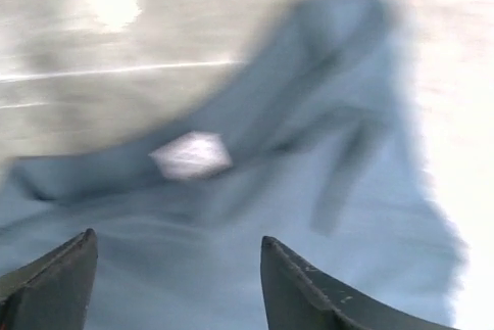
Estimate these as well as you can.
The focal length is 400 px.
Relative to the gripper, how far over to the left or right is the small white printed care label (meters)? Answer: 0.008 right
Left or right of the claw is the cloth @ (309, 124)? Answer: right
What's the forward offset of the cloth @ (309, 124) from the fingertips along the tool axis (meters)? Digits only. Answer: 0.088
